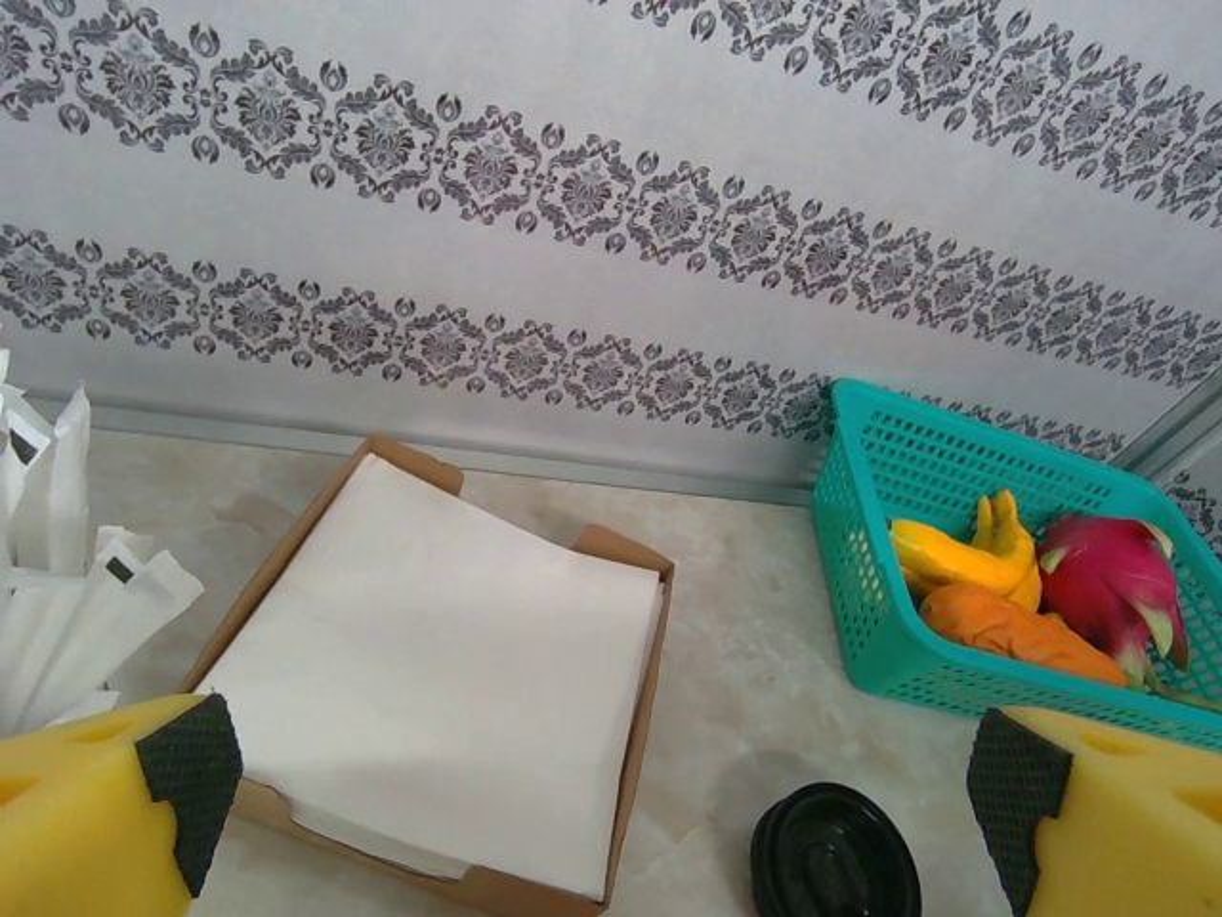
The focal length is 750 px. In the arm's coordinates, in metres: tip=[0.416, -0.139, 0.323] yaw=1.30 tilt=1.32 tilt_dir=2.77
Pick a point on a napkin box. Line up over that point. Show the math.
Napkin box: at (442, 669)
Spot straight below the gripper: below the image
Error right in the image ≈ 0.013 m
Error up in the image ≈ 0.171 m
Image right, in the arm's axes = (cos(yaw), sin(yaw)) = (cos(1.30), sin(1.30)) = (0.267, 0.964)
Image up, in the arm's axes = (-sin(yaw), cos(yaw)) = (-0.964, 0.267)
Move = error right * image right + error up * image up = 0.013 * (0.267, 0.964) + 0.171 * (-0.964, 0.267) = (-0.161, 0.058) m
New position = tip + move = (0.416, -0.139) + (-0.161, 0.058) = (0.255, -0.081) m
Distance to move = sqrt((-0.161)^2 + 0.058^2) = 0.171 m
Already lined up (within 0.02 m)? 0.171 >= 0.02, so no
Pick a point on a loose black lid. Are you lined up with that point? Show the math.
Loose black lid: at (835, 866)
Spot straight below the gripper: below the image
Error right in the image ≈ 0.243 m
Error up in the image ≈ 0.111 m
Image right, in the arm's axes = (cos(yaw), sin(yaw)) = (cos(1.30), sin(1.30)) = (0.267, 0.964)
Image up, in the arm's axes = (-sin(yaw), cos(yaw)) = (-0.964, 0.267)
Move = error right * image right + error up * image up = 0.243 * (0.267, 0.964) + 0.111 * (-0.964, 0.267) = (-0.042, 0.264) m
New position = tip + move = (0.416, -0.139) + (-0.042, 0.264) = (0.374, 0.125) m
Distance to move = sqrt((-0.042)^2 + 0.264^2) = 0.267 m
Lined up (within 0.02 m)? 0.267 >= 0.02, so no
